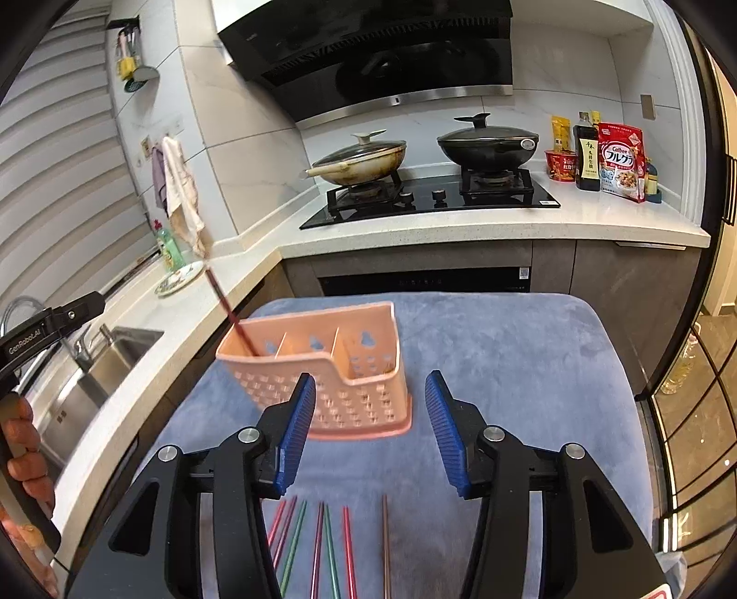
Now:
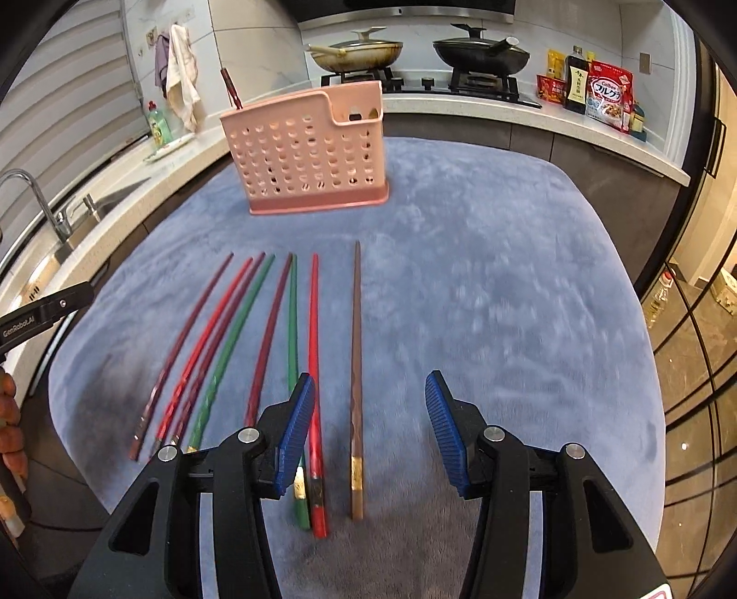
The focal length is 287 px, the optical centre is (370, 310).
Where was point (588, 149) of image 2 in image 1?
[611, 245]
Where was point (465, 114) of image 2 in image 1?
[483, 237]
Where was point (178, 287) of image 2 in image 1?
hidden
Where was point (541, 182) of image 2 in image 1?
[570, 349]
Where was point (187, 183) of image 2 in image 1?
[202, 347]
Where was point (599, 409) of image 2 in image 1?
out of view
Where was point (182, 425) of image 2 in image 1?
out of view
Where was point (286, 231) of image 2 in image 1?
[313, 465]
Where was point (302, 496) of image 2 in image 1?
out of view
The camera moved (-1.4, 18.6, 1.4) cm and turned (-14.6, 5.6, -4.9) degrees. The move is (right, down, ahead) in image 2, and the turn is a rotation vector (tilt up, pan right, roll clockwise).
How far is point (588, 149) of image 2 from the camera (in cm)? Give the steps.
Match in image 1: (611, 245)
Lens distortion: too large to triangulate
Depth by eye: about 49.5 cm
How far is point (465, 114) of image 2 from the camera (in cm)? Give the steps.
Match in image 1: (483, 237)
Lens distortion: too large to triangulate
Depth by eye: about 55.2 cm
